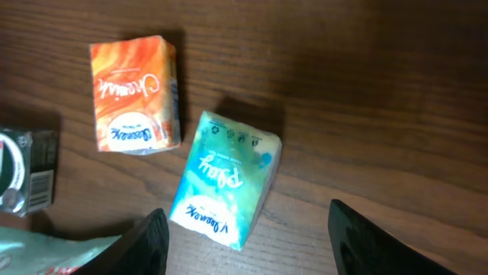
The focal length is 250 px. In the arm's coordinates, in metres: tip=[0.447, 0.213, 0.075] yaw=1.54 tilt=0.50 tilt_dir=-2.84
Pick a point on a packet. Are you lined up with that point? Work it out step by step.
Packet: at (229, 173)
Going straight down, the gripper lands at: (256, 200)
Error right in the image ~ -0.015 m
Error up in the image ~ 0.015 m
Image right, in the arm's axes = (cos(yaw), sin(yaw)) = (cos(1.54), sin(1.54)) = (0.031, 1.000)
Image up, in the arm's axes = (-sin(yaw), cos(yaw)) = (-1.000, 0.031)
Move = error right * image right + error up * image up = -0.015 * (0.031, 1.000) + 0.015 * (-1.000, 0.031) = (-0.015, -0.015) m
New position = tip + move = (0.447, 0.213) + (-0.015, -0.015) = (0.432, 0.198) m
Length of the move = sqrt((-0.015)**2 + (-0.015)**2) = 0.021 m
Lined up (within 0.02 m)? 0.021 >= 0.02, so no
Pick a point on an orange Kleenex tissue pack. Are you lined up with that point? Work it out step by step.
Orange Kleenex tissue pack: at (133, 63)
Going straight down, the gripper lands at: (256, 200)
Error right in the image ~ -0.080 m
Error up in the image ~ 0.083 m
Image right, in the arm's axes = (cos(yaw), sin(yaw)) = (cos(1.54), sin(1.54)) = (0.031, 1.000)
Image up, in the arm's axes = (-sin(yaw), cos(yaw)) = (-1.000, 0.031)
Move = error right * image right + error up * image up = -0.080 * (0.031, 1.000) + 0.083 * (-1.000, 0.031) = (-0.085, -0.077) m
New position = tip + move = (0.447, 0.213) + (-0.085, -0.077) = (0.362, 0.136) m
Length of the move = sqrt((-0.085)**2 + (-0.077)**2) = 0.115 m
Lined up (within 0.02 m)? 0.115 >= 0.02, so no
